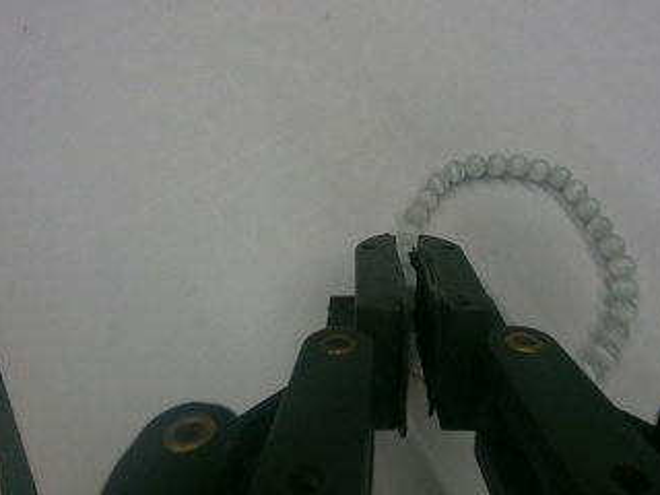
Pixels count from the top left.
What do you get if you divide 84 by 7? Dividing 84 by 7 gives 12.
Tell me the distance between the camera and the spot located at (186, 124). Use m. 0.140 m
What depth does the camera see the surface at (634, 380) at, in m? 0.099 m
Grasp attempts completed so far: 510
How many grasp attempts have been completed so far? 510 grasp attempts
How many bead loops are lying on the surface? There is one bead loop on the surface.
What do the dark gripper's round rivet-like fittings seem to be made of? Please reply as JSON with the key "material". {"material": "brass-coloured metal"}
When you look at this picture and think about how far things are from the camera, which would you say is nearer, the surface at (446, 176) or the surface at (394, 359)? the surface at (394, 359)
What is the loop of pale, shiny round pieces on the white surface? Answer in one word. Bracelet
